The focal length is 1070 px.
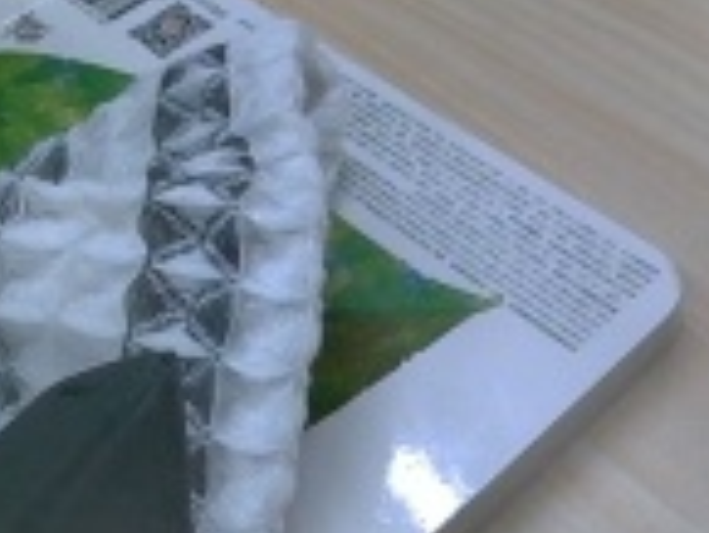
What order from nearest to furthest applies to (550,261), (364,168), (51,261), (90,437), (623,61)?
(90,437) < (51,261) < (550,261) < (364,168) < (623,61)

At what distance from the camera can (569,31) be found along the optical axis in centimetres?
23.6

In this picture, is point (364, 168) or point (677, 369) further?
point (364, 168)

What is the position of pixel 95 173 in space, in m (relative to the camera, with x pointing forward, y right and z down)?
(0.166, -0.038, -0.013)

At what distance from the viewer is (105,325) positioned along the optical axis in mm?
149

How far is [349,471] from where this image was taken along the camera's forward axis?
15.8 cm

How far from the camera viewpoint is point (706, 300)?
0.179 metres

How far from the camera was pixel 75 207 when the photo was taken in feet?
0.516

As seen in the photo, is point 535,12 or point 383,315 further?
point 535,12

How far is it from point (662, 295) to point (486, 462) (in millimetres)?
40

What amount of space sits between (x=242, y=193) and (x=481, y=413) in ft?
0.157

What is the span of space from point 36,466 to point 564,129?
15.5 centimetres

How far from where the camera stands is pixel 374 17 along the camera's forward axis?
0.255 meters

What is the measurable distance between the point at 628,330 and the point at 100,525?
103 mm

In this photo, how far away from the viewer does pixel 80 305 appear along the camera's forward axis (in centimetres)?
15.0

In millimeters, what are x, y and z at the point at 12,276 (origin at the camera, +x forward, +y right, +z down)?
(154, -46, 2)

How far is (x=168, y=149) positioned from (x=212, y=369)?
3.9cm

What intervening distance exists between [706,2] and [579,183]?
0.062m

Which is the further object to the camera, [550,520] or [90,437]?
[550,520]

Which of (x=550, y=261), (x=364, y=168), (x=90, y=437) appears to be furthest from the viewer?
(x=364, y=168)

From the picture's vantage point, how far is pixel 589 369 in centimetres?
16.1

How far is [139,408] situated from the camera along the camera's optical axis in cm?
9.1

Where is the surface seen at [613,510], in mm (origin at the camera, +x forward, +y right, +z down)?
(156, 39, 37)
